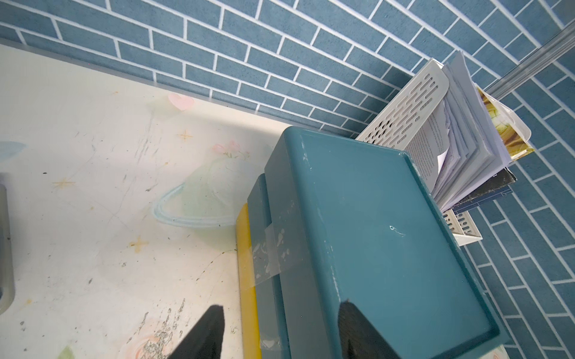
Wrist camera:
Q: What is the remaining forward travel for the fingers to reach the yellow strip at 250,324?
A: Approximately 10.2 cm
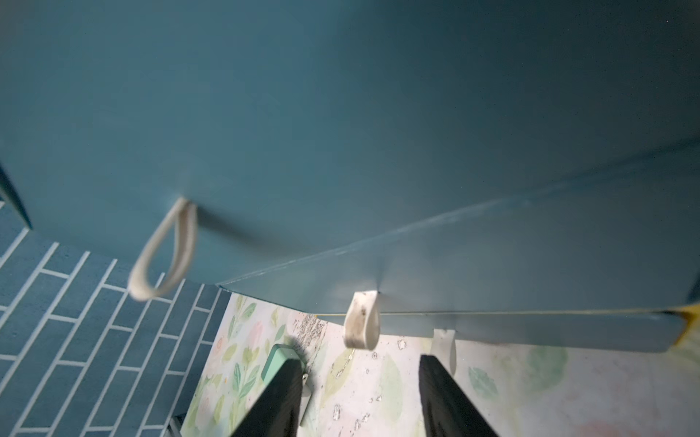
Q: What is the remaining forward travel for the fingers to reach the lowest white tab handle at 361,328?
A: Approximately 0.9 cm
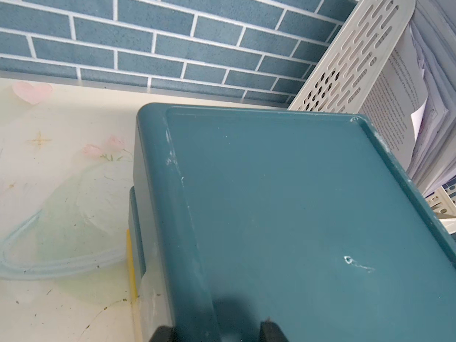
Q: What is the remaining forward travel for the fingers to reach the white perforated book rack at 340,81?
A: Approximately 34.3 cm
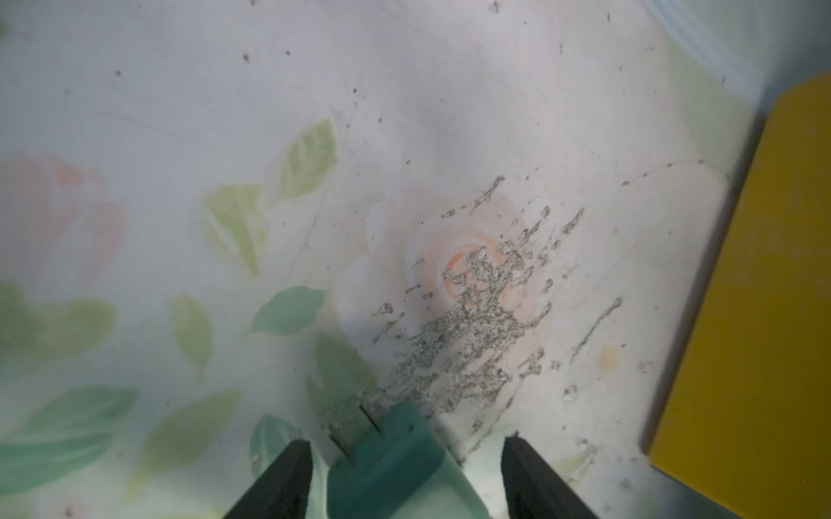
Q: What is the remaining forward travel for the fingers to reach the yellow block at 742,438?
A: Approximately 1.7 cm
